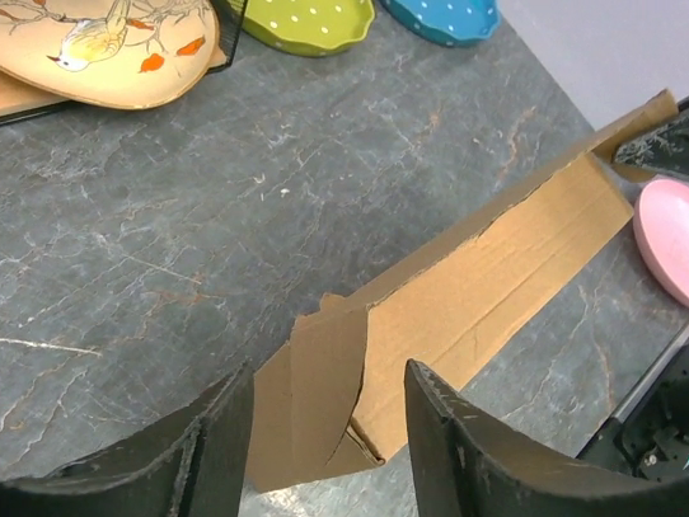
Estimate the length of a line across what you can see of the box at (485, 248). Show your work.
Actual size ≈ 33.6 cm
Opposite edges: (251, 479), (616, 121)
Apparent size = √((616 − 251)² + (479 − 121)²) = 511 px
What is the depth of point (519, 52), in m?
0.698
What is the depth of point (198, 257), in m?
0.392
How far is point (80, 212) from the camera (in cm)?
36.9
